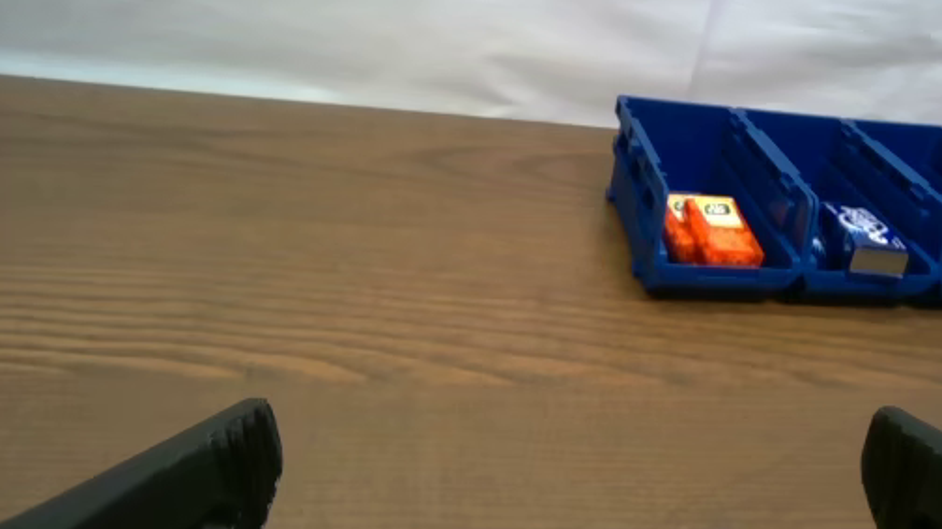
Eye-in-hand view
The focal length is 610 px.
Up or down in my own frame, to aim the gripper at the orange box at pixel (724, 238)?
down

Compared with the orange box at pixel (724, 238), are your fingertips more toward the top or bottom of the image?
bottom

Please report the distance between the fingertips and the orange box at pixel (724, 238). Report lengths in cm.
around 31.0 centimeters

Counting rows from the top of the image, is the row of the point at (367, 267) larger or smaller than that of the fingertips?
smaller

